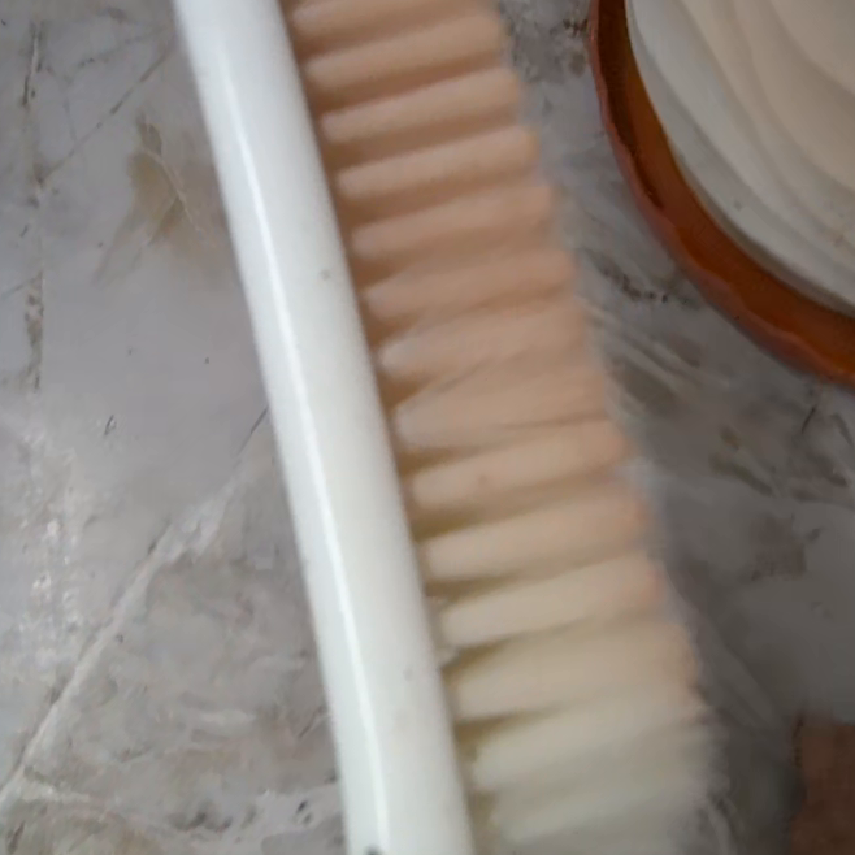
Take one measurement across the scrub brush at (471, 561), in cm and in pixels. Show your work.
Real size ≈ 2.9 cm
Endpoints: (306, 585), (646, 537)
Size in pixels = √((646 - 306)² + (585 - 537)²) = 343 px
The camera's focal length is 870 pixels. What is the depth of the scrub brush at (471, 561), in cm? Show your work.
Distance = focal length × real size / size in pixels = 870 × 2.9 / 343 = 7.4 cm
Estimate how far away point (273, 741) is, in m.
0.23
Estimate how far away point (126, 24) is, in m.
0.29
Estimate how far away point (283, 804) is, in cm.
22.3
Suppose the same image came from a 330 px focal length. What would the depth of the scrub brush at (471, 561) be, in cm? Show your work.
Distance = focal length × real size / size in pixels = 330 × 2.9 / 343 = 2.8 cm
